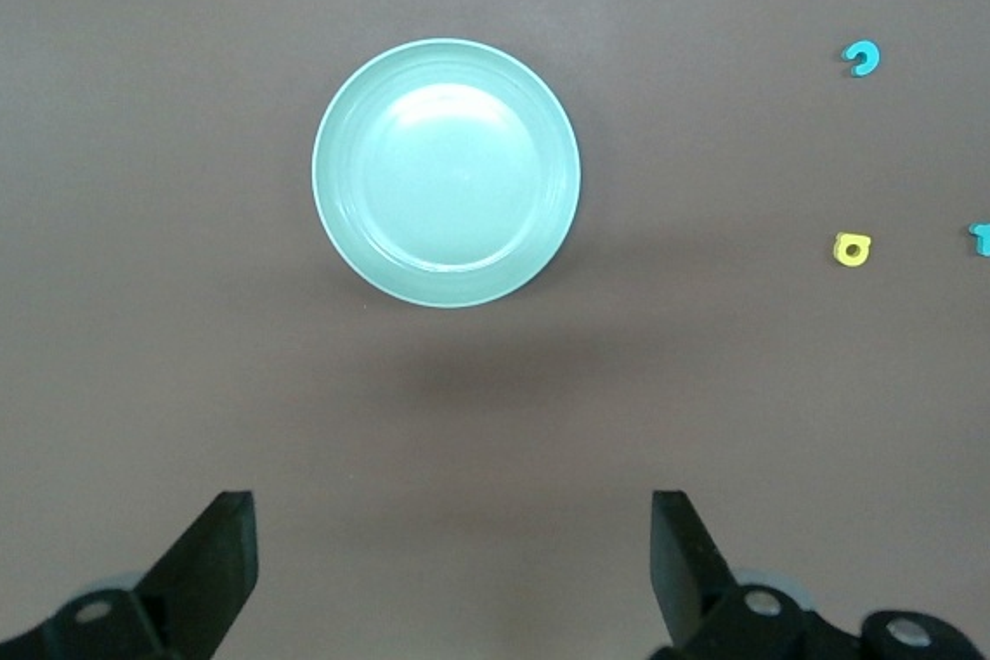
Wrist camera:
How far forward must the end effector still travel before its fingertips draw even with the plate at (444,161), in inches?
14.1
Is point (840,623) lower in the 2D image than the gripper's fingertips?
yes
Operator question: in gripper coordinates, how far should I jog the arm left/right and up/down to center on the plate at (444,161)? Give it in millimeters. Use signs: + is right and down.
(-31, -100)
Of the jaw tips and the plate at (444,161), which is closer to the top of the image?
the plate at (444,161)
